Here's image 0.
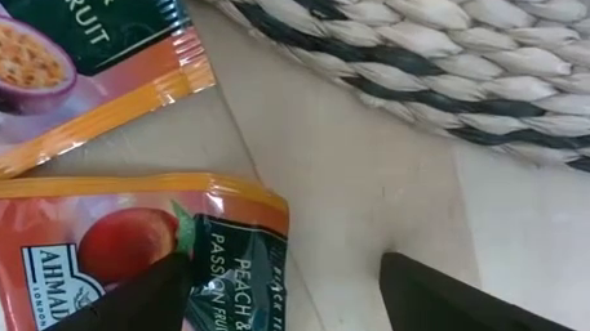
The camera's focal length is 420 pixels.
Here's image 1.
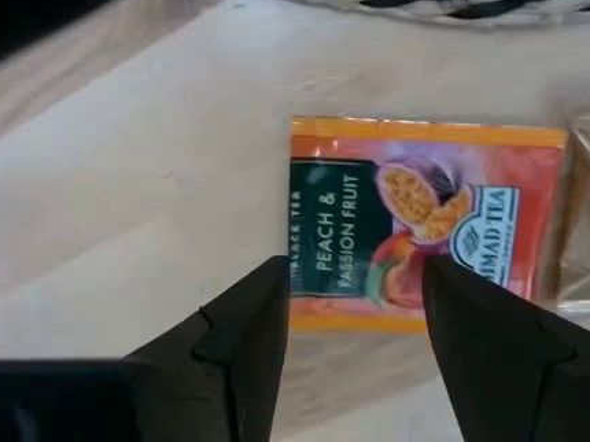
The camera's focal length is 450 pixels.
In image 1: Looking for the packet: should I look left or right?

right

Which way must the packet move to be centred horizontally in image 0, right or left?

right

